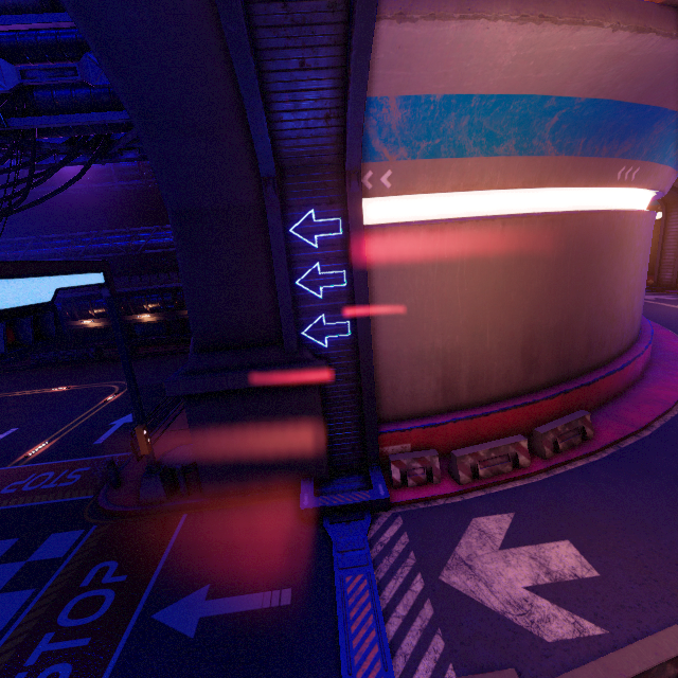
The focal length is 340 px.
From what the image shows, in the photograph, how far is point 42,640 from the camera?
22.6ft

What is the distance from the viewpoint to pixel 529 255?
1138 centimetres

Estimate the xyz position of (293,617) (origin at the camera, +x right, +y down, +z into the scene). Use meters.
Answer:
(-0.91, 5.65, 6.88)

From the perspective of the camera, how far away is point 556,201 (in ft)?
38.7

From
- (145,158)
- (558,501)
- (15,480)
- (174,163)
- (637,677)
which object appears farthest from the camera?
(15,480)

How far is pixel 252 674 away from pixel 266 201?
9807mm

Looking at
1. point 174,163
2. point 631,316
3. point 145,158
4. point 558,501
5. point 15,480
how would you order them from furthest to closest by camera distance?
point 631,316
point 15,480
point 145,158
point 558,501
point 174,163

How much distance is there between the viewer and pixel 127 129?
983cm

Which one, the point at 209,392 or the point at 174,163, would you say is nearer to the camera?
the point at 174,163

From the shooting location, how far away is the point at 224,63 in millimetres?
6641

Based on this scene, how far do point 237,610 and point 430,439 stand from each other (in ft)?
22.9

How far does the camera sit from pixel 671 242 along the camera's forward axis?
36969 mm

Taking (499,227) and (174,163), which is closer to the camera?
(174,163)

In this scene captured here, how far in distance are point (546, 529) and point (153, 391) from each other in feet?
67.5

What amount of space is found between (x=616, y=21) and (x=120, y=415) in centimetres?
2254

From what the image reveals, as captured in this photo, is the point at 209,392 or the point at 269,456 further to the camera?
the point at 269,456

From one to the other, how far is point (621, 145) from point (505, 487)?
11.4 meters

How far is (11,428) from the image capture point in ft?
56.3

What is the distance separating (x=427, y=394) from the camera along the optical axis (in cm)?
1145

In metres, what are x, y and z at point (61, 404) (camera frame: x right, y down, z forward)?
(-16.27, 3.83, 19.91)

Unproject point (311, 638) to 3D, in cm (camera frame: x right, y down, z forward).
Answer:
(-52, 571, 647)

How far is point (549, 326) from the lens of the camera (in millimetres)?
12383

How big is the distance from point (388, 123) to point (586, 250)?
9.13m
